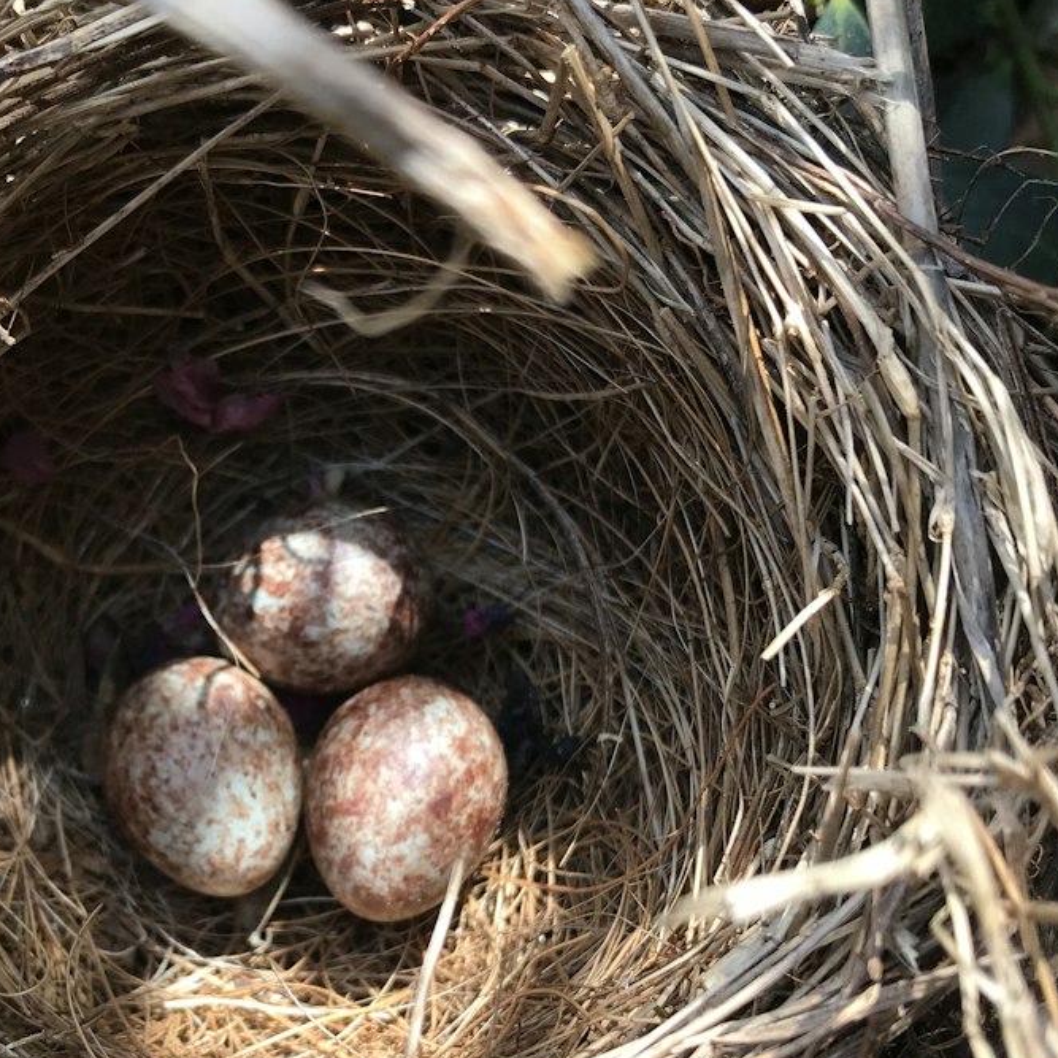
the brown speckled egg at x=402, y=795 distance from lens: 16.6 centimetres
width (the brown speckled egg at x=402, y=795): 1.6 centimetres
